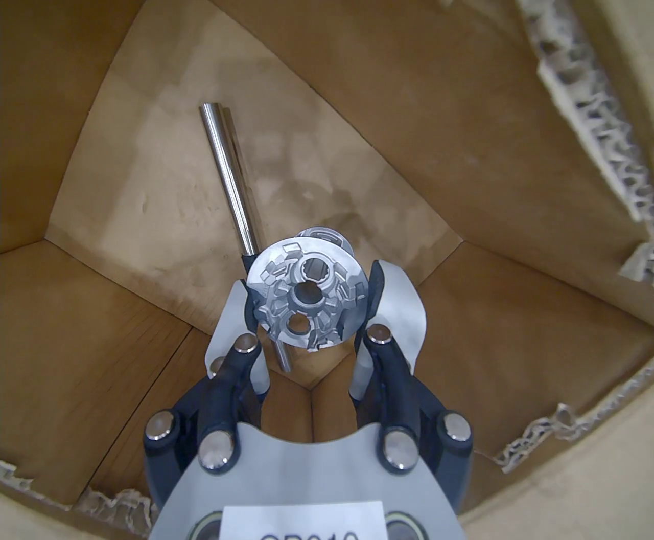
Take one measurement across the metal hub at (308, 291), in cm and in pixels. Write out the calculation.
True size ≈ 5.0 cm
Edges: (286, 239), (331, 345)
Size in pixels = √((331 − 286)² + (345 − 239)²) = 115 px
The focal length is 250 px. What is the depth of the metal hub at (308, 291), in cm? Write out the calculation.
Distance = focal length × true size ÷ size in pixels = 250 × 5.0 ÷ 115 = 10.9 cm
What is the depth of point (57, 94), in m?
0.127
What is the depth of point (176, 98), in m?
0.156
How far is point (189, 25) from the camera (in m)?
0.140
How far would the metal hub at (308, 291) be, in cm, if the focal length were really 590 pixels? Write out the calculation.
Distance = focal length × true size ÷ size in pixels = 590 × 5.0 ÷ 115 = 25.7 cm
